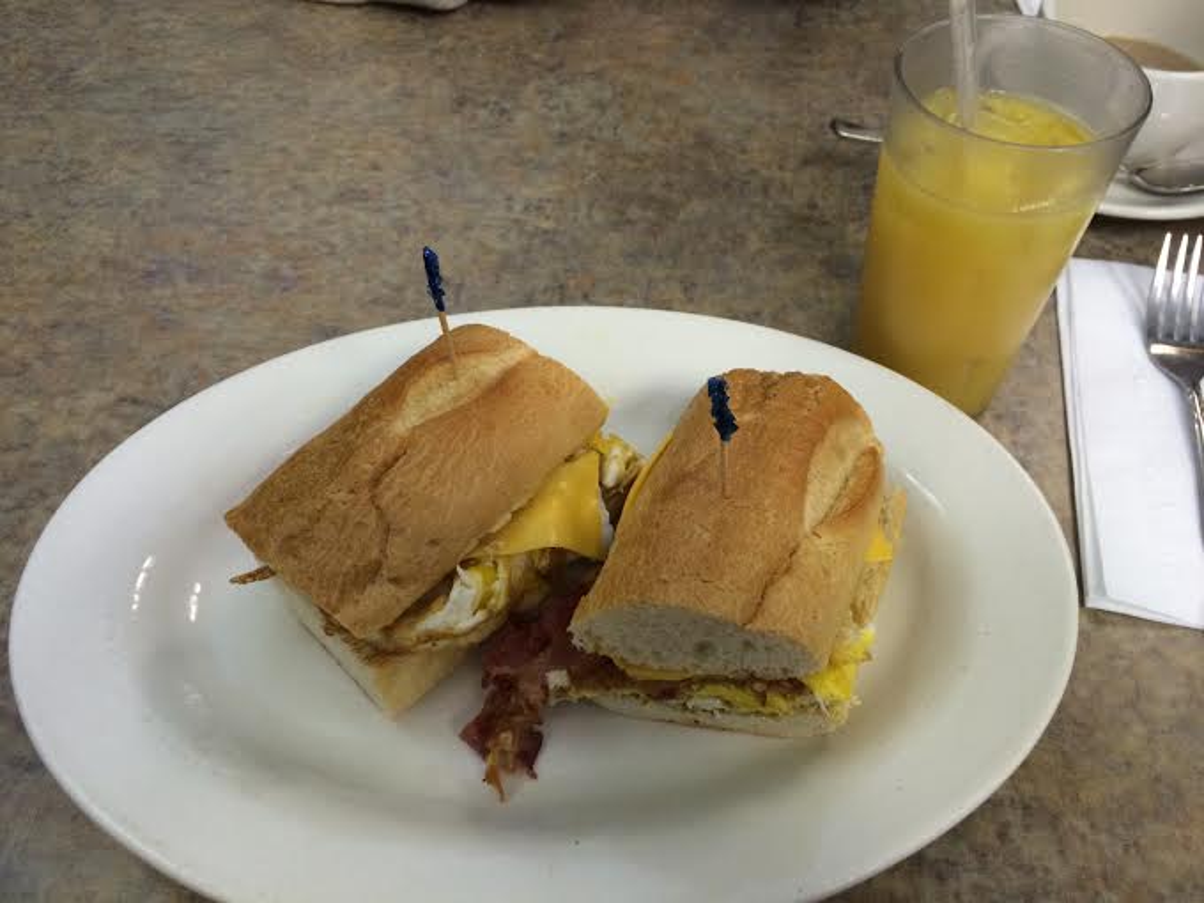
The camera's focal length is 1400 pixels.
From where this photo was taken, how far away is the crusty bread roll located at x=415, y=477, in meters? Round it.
0.40 meters

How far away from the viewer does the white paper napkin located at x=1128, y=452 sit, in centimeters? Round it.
46 centimeters

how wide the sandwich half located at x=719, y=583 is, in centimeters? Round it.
9 centimeters

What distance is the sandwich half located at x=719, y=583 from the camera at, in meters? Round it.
0.37 meters

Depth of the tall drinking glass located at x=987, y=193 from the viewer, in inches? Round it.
17 inches

